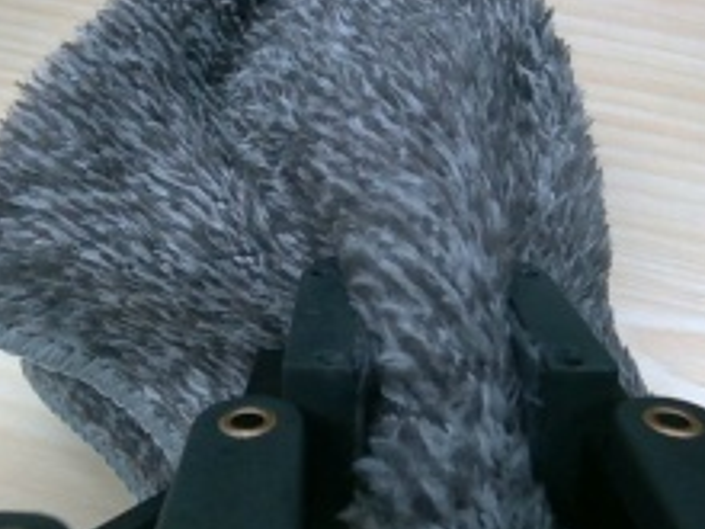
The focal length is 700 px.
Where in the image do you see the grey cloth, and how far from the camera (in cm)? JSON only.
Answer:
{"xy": [322, 184], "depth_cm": 10.0}

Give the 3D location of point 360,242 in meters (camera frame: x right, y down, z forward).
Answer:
(0.001, -0.003, 0.091)

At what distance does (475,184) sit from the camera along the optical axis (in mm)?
94

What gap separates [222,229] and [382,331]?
0.113ft

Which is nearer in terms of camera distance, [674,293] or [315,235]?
[315,235]

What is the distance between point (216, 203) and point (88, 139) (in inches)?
1.05

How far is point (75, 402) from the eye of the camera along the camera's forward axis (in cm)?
11.7

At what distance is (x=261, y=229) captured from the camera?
104mm

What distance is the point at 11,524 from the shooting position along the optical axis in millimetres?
60

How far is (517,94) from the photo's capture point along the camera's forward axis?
0.378ft

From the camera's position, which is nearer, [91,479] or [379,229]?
[379,229]

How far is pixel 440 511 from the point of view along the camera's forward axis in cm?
7.2

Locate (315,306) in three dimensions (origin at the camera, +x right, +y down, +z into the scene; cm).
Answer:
(-0.5, 0.5, 8.8)

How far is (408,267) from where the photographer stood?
3.42 inches

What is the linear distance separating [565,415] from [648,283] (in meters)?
0.13

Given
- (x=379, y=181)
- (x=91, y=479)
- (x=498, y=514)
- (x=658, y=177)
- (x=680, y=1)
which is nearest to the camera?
(x=498, y=514)

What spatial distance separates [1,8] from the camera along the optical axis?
248 millimetres

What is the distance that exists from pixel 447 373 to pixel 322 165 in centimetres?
3.8
